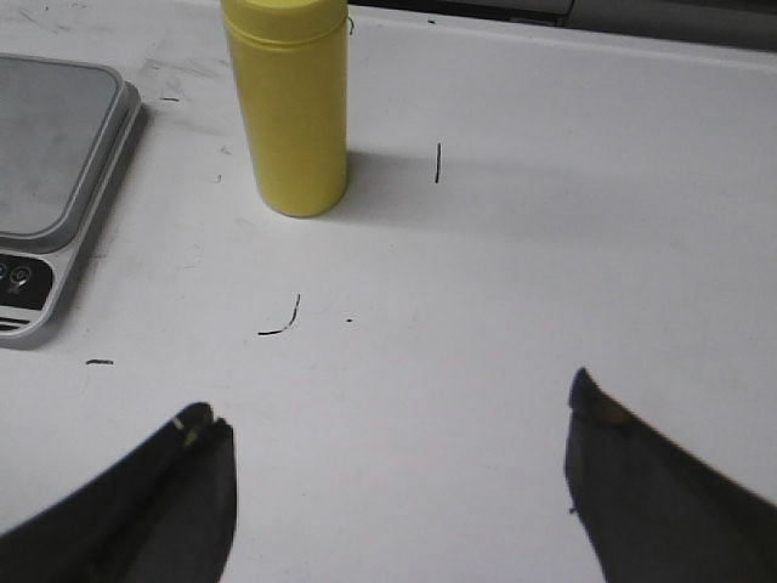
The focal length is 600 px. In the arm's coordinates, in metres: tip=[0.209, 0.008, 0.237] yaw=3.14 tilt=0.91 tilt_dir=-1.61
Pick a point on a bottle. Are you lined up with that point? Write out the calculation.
Bottle: pixel (287, 43)
Spot straight below the gripper: (382, 571)
Offset right in the image ≈ -0.045 m
Offset up in the image ≈ 0.210 m
Image right, in the arm's axes = (cos(yaw), sin(yaw)) = (cos(3.14), sin(3.14)) = (-1.000, 0.002)
Image up, in the arm's axes = (-sin(yaw), cos(yaw)) = (-0.002, -1.000)
Move = offset right × image right + offset up × image up = -0.045 × (-1.000, 0.002) + 0.210 × (-0.002, -1.000) = (0.045, -0.210) m
Goal = tip + move = (0.209, 0.008) + (0.045, -0.210) = (0.254, -0.202) m
Length of the move = √(0.045² + (-0.210)²) = 0.215 m
Lined up (within 0.02 m)? 0.215 ≥ 0.02, so no
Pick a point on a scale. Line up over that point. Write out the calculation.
Scale: pixel (68, 114)
Spot straight below the gripper: (382, 571)
Offset right in the image ≈ -0.203 m
Offset up in the image ≈ 0.267 m
Image right, in the arm's axes = (cos(yaw), sin(yaw)) = (cos(3.14), sin(3.14)) = (-1.000, 0.002)
Image up, in the arm's axes = (-sin(yaw), cos(yaw)) = (-0.002, -1.000)
Move = offset right × image right + offset up × image up = -0.203 × (-1.000, 0.002) + 0.267 × (-0.002, -1.000) = (0.202, -0.267) m
Goal = tip + move = (0.209, 0.008) + (0.202, -0.267) = (0.411, -0.259) m
Length of the move = √(0.202² + (-0.267)²) = 0.335 m
Lined up before moving (within 0.02 m)? 0.335 ≥ 0.02, so no
